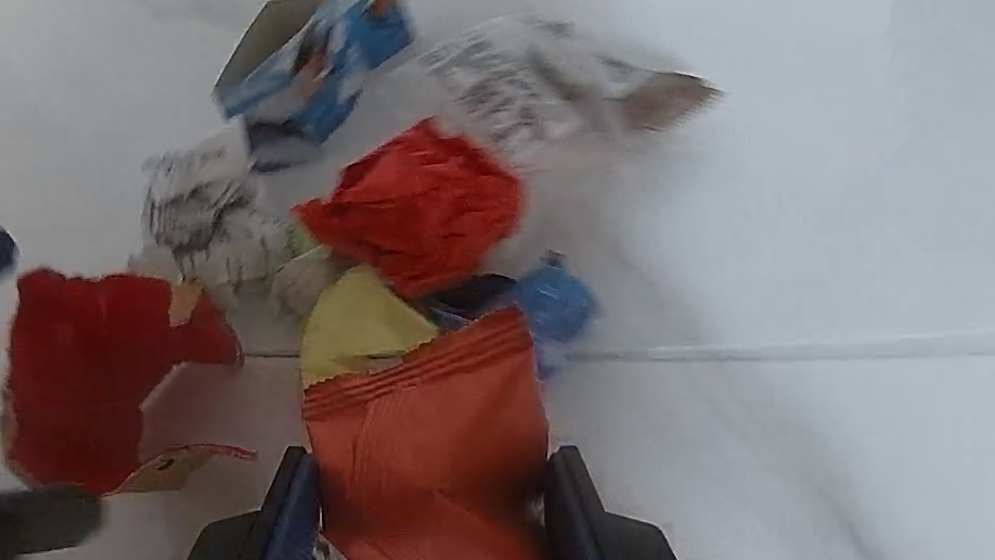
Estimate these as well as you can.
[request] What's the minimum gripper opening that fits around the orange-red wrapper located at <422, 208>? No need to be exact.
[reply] 52 millimeters
